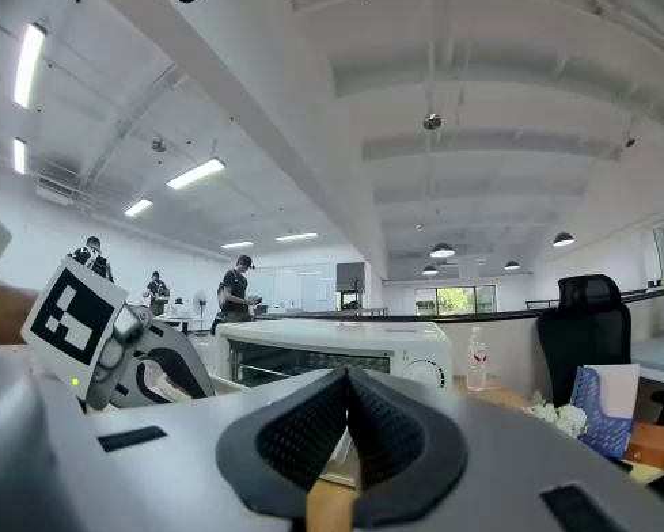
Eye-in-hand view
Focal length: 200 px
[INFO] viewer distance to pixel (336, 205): 7.2 ft.
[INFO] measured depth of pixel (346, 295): 17.2 ft.
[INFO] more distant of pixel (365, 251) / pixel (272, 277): Pixel (272, 277).
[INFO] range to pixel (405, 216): 16.4 ft.
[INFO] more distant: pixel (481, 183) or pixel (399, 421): Pixel (481, 183).
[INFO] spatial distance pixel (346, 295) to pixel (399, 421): 17.2 ft.
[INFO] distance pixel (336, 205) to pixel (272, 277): 13.7 ft.
